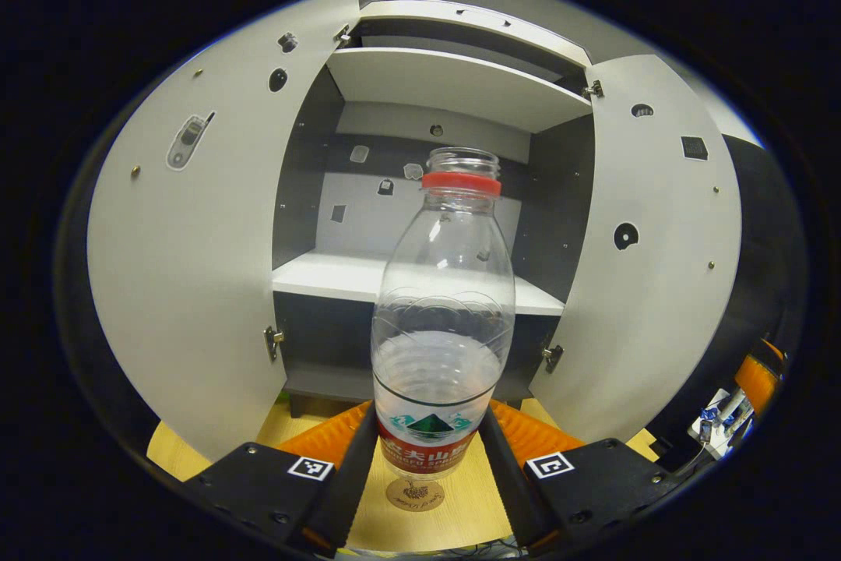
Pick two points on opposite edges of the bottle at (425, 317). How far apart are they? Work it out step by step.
Real span ≈ 5.6 cm
Edge pixels: (375, 311), (513, 328)
Span in the image = sqrt((513 - 375)^2 + (328 - 311)^2) = 139 px
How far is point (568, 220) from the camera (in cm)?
39.5
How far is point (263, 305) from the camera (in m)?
0.272
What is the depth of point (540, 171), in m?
0.493
